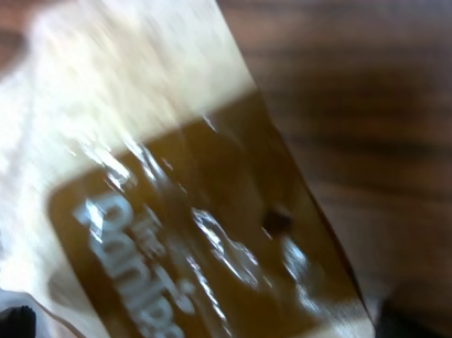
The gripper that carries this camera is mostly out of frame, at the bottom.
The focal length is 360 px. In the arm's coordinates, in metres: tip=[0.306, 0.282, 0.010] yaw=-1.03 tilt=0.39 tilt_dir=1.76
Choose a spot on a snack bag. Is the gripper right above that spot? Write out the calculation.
Snack bag: at (111, 204)
Spot straight below the gripper: (222, 301)
Offset right in the picture: about -0.037 m
Offset up in the picture: about 0.026 m
Picture right, in the arm's axes = (cos(yaw), sin(yaw)) = (cos(-1.03), sin(-1.03)) = (0.515, -0.857)
Picture up, in the arm's axes = (-sin(yaw), cos(yaw)) = (0.857, 0.515)
Move = offset right * picture right + offset up * picture up = -0.037 * (0.515, -0.857) + 0.026 * (0.857, 0.515) = (0.003, 0.045) m
New position = tip + move = (0.306, 0.282) + (0.003, 0.045) = (0.309, 0.327) m
Distance to move = sqrt(0.003^2 + 0.045^2) = 0.045 m
Lined up (within 0.02 m)? 0.045 >= 0.02, so no
